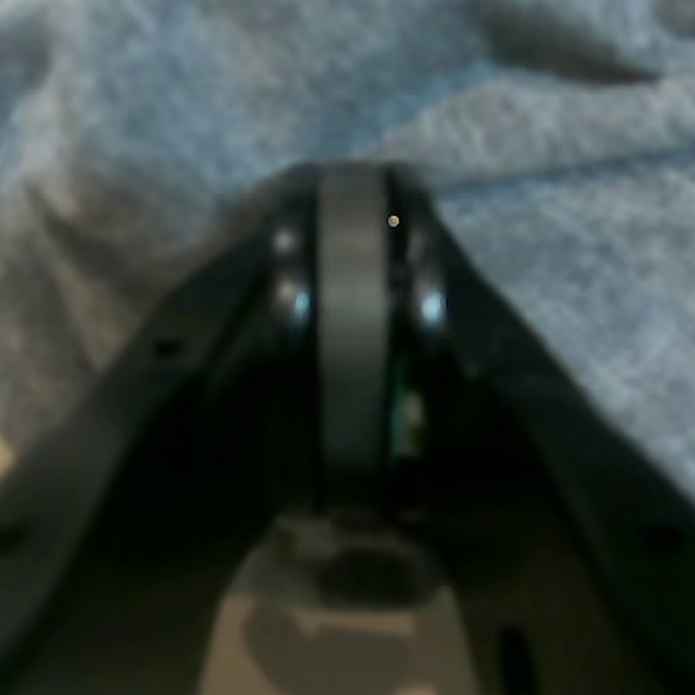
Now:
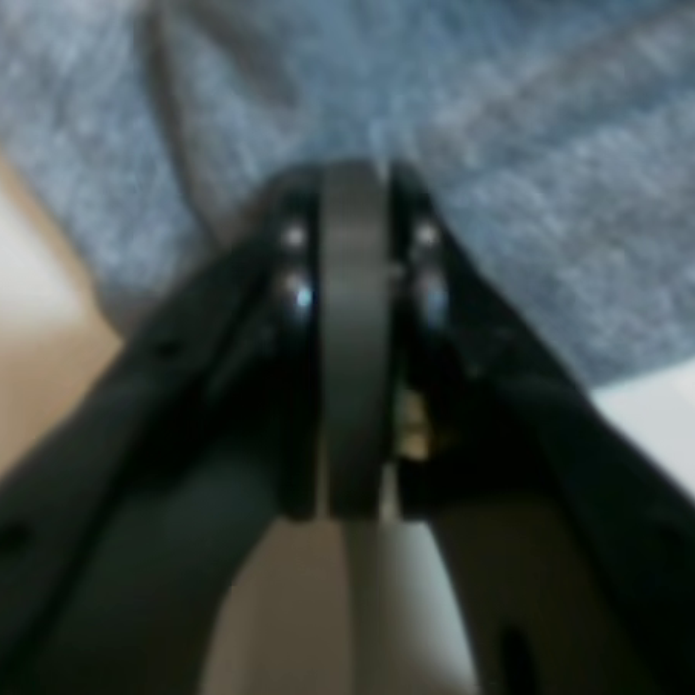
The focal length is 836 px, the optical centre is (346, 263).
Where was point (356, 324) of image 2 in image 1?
moved
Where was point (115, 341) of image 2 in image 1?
out of view
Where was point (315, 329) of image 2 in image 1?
on the gripper
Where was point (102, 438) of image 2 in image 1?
on the gripper
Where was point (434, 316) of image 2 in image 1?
on the gripper
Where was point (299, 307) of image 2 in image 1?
on the gripper
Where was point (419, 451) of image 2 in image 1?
on the gripper
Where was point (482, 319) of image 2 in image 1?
on the gripper
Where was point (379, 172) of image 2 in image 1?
on the gripper
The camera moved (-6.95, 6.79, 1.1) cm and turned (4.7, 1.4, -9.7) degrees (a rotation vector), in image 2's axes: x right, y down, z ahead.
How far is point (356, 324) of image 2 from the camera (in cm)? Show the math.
Same point in image 1: it moved, so can't triangulate
Depth by eye ≈ 9.5 cm
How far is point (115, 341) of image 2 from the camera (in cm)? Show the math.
Same point in image 1: out of view, so can't triangulate
Depth by eye ≈ 12.8 cm
